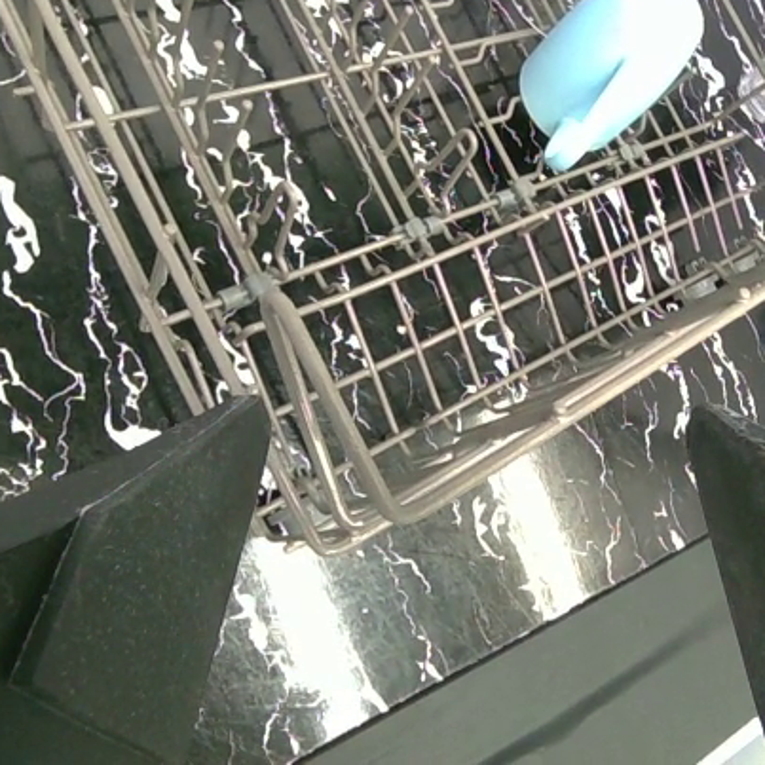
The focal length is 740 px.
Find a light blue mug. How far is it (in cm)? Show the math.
Location: (608, 61)
Edge pixels: (565, 18), (647, 108)
Span in the image = √((647 - 565)² + (108 - 18)²) = 122 px
True span ≈ 7.5 cm
Distance = focal length · true span / span in the image = 740 · 7.5 / 122 = 45.5 cm
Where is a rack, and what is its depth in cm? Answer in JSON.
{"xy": [270, 61], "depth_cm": 46.7}
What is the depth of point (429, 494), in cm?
18.3
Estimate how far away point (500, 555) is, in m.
0.447
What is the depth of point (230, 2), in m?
0.465
